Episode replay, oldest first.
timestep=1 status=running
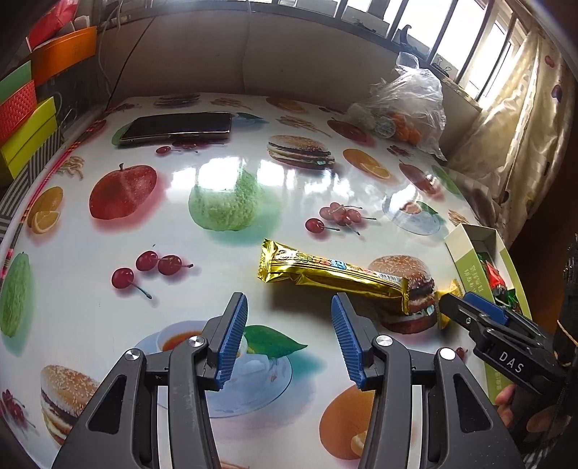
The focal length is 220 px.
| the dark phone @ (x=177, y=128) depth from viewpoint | 246 millimetres |
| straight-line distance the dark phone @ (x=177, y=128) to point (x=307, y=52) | 334 millimetres |
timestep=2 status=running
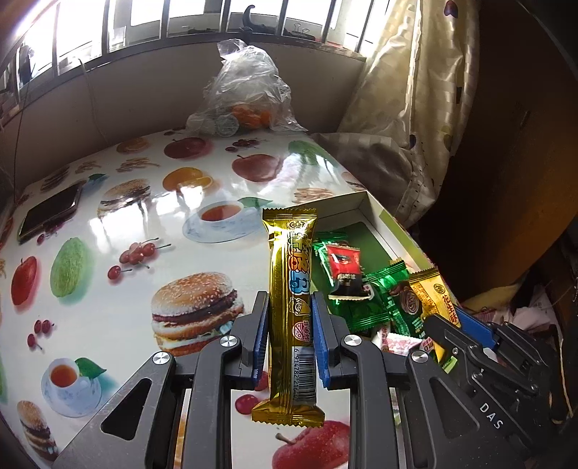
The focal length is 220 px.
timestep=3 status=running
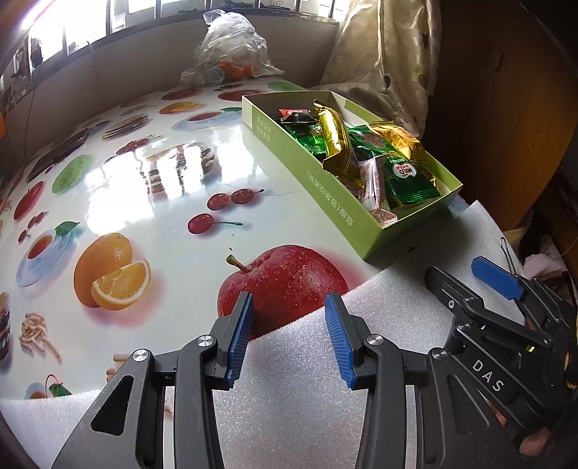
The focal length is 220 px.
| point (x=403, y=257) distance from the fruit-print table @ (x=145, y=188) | 235 millimetres |
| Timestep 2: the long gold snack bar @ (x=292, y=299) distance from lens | 108 millimetres |
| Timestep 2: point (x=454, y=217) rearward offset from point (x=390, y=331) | 520 millimetres |
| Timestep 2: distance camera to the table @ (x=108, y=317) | 163 millimetres |
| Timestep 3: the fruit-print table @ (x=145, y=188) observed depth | 178 millimetres |
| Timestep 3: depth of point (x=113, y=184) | 180 millimetres |
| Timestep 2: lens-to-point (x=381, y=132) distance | 576 millimetres |
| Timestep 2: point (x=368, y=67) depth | 494 millimetres |
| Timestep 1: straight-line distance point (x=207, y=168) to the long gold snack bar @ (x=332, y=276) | 172 millimetres |
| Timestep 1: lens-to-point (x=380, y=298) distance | 159 millimetres |
